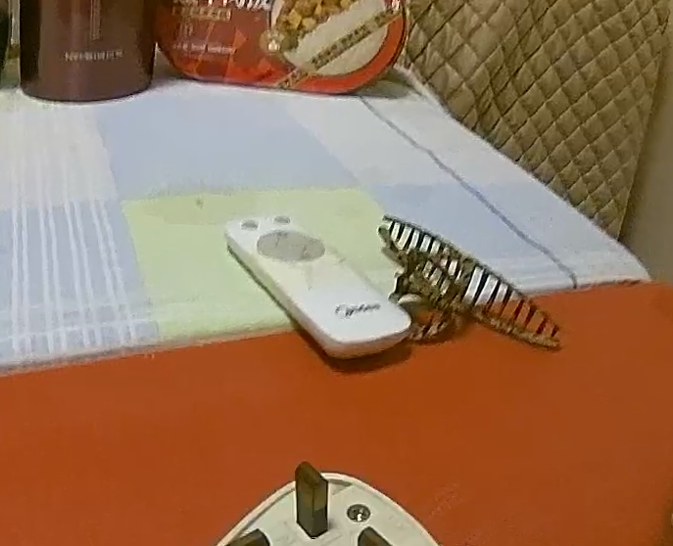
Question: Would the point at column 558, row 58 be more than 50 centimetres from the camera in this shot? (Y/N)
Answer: Y

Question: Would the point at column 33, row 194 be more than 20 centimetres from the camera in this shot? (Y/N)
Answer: Y

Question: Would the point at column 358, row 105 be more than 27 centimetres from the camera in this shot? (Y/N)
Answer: Y

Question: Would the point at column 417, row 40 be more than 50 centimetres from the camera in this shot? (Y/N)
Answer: Y

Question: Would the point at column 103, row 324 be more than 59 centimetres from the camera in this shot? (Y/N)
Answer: N

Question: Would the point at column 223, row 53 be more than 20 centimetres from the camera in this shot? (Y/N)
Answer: Y

